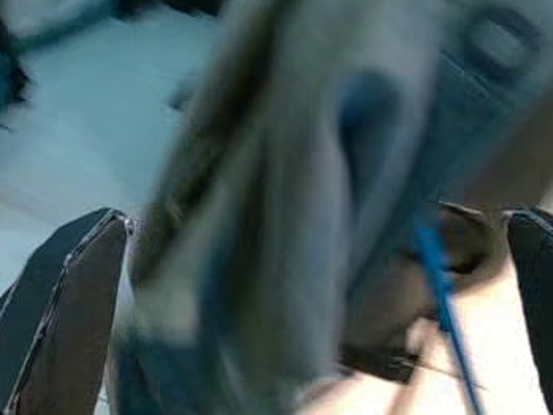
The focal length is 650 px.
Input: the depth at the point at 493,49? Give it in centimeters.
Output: It's 16.7 cm away.
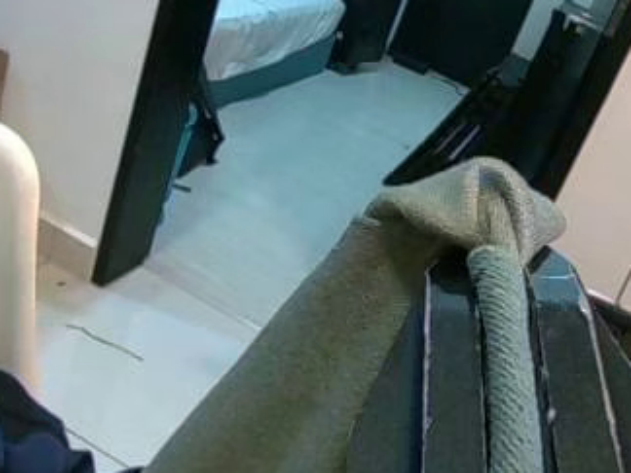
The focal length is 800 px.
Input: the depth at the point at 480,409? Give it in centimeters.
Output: It's 7.4 cm away.
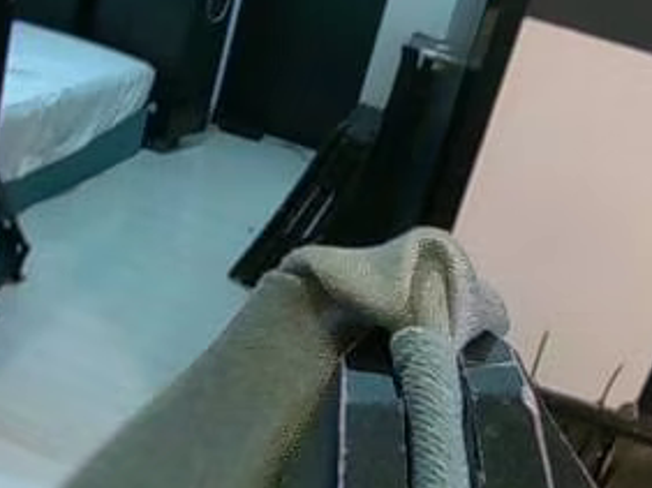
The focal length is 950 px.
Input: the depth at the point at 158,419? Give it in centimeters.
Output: It's 9.7 cm away.
